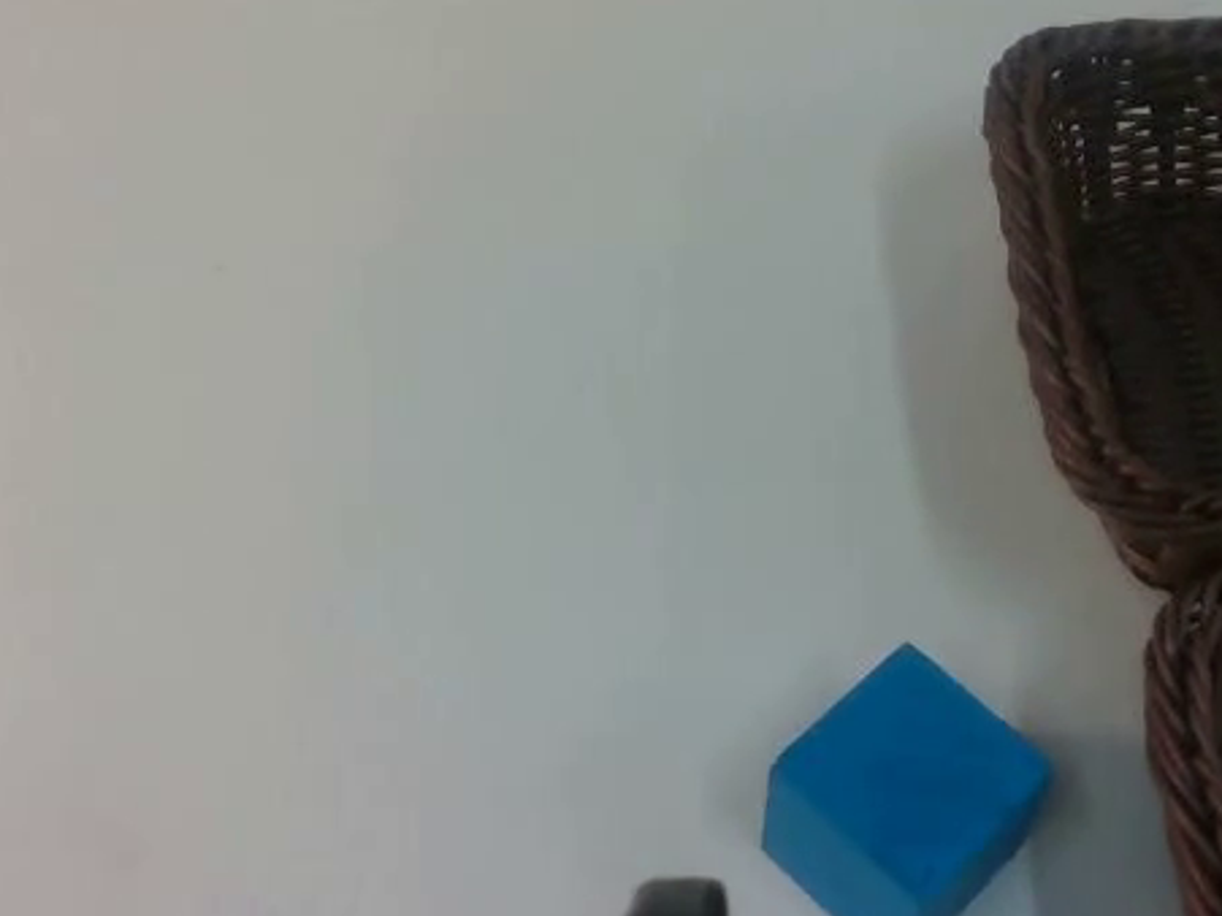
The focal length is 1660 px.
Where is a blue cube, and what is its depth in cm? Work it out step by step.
Location: (903, 798)
Edges: (811, 896), (990, 707)
Size in pixels = sqrt((990 - 811)^2 + (896 - 707)^2) = 260 px
True size: about 6.6 cm
Distance from the camera = focal length * true size / size in pixels = 1660 * 6.6 / 260 = 42.1 cm
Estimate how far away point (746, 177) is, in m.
0.567
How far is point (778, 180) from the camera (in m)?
0.567
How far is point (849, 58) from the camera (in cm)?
60.4
